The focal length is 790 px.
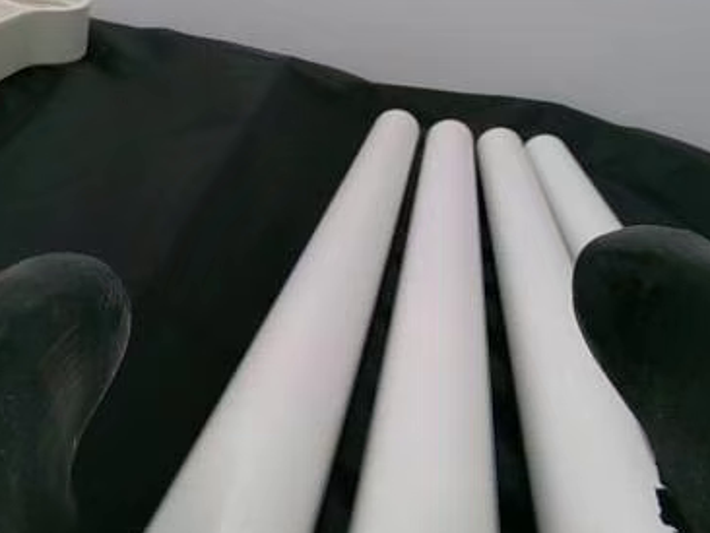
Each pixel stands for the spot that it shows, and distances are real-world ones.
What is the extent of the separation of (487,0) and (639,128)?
0.123 m

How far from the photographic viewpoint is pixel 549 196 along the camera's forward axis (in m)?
0.379

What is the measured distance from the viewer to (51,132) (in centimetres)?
35.3

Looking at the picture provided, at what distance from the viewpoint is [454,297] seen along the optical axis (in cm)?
24.7

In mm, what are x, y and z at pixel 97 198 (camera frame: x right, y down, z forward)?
(-102, -27, 301)

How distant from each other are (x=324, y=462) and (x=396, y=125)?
26.2cm

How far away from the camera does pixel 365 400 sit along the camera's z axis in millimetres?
224

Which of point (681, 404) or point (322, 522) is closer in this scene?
point (681, 404)

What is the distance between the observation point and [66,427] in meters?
0.078

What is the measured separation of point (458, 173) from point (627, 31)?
0.662 ft

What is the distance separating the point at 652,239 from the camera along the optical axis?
3.71 inches

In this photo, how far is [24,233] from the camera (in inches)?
10.57

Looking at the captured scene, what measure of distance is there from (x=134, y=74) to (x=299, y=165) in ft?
0.477

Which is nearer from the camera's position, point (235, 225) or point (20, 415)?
point (20, 415)

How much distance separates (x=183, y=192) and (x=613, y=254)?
246 millimetres

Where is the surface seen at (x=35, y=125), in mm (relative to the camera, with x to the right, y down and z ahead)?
(-153, -68, 358)

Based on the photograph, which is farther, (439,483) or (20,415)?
(439,483)

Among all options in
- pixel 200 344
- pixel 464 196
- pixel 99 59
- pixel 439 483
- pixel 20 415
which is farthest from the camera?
pixel 99 59

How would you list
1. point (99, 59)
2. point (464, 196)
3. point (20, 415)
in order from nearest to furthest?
point (20, 415), point (464, 196), point (99, 59)

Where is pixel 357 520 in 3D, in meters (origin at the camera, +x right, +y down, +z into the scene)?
(0.000, 0.054, 0.173)

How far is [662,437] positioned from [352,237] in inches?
7.71

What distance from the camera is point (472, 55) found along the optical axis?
0.507m

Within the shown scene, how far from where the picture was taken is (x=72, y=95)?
399 mm
